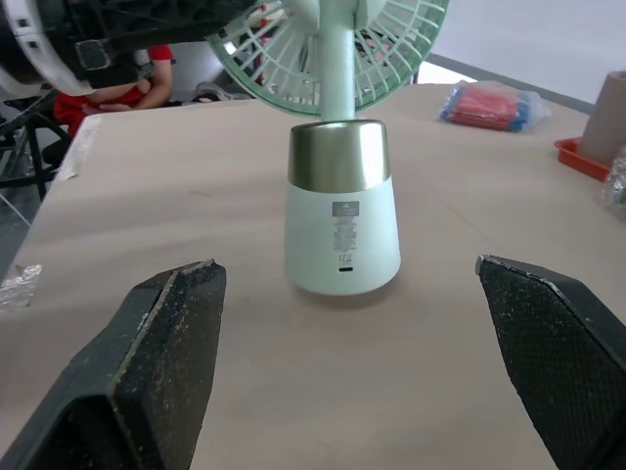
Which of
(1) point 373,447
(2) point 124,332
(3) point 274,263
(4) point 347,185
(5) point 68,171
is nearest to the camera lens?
(2) point 124,332

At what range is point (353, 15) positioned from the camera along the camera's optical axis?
8.81 inches

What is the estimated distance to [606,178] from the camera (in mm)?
376

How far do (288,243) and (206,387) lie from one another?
181mm

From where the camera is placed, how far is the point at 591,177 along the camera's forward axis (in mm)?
427

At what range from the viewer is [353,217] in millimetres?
237

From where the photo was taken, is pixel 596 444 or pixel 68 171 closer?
pixel 596 444

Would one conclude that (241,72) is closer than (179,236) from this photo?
Yes

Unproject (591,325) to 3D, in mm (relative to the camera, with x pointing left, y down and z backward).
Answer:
(-46, 15, -63)

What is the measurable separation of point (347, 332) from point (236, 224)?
0.154 meters

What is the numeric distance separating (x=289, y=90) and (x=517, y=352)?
8.83 inches

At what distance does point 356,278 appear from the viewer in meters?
0.247

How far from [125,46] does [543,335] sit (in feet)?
0.753

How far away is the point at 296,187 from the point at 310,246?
38 mm

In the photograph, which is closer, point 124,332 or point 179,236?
point 124,332

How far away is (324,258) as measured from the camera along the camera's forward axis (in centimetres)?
24.5

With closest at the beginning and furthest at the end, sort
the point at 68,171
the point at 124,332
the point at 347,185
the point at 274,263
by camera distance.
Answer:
the point at 124,332
the point at 347,185
the point at 274,263
the point at 68,171

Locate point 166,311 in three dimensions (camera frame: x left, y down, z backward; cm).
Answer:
(2.6, 1.3, -6.6)

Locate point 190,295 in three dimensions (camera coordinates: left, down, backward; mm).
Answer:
(24, 11, -74)

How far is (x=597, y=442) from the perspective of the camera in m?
0.061

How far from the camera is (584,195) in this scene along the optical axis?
1.284 feet

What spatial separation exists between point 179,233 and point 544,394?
1.014 feet

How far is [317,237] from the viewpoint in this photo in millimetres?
243
